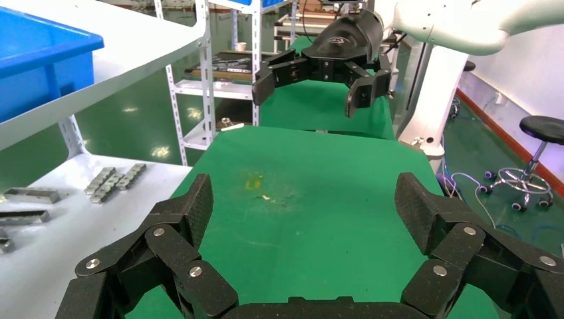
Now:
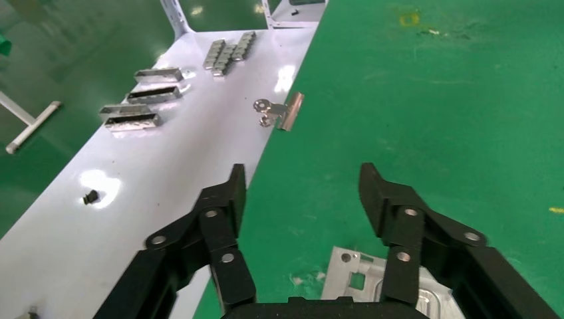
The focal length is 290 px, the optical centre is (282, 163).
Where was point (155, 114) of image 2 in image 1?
[7, 240]
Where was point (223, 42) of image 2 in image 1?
[112, 170]
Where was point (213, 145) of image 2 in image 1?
[61, 279]
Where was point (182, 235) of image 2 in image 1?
on the gripper
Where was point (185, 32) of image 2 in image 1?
[81, 152]
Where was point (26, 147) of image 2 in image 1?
out of view
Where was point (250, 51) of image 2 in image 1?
[135, 182]
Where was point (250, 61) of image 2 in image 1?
[132, 191]
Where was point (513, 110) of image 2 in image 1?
[294, 274]
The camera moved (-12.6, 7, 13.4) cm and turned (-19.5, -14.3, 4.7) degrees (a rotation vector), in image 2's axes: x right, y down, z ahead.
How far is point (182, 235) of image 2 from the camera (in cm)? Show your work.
Same point in image 1: it moves with the camera, so can't triangulate
Depth ≈ 10.6 cm
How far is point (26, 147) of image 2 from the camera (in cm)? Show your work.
Same point in image 1: out of view, so can't triangulate
Depth ≈ 196.8 cm
